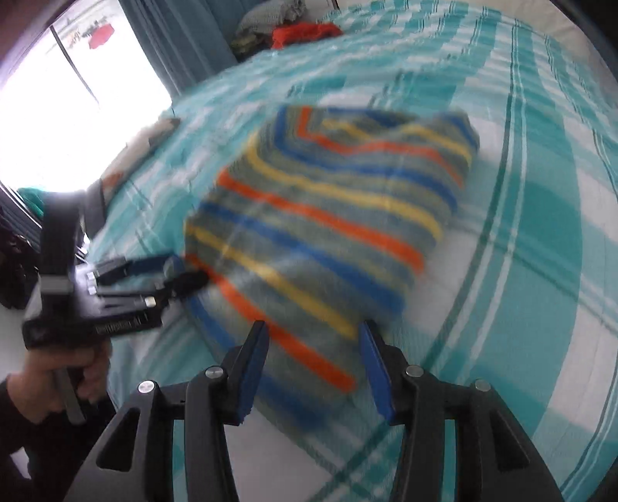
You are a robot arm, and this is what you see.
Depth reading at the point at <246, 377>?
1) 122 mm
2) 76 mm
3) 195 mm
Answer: 2
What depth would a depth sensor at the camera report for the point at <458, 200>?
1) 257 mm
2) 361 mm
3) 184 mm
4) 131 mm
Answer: 4
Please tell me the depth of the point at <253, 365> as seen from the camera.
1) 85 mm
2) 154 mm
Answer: 1
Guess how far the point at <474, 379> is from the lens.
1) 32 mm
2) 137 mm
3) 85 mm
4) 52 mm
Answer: 3
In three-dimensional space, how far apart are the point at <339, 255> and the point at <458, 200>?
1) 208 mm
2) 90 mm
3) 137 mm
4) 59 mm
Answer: 2
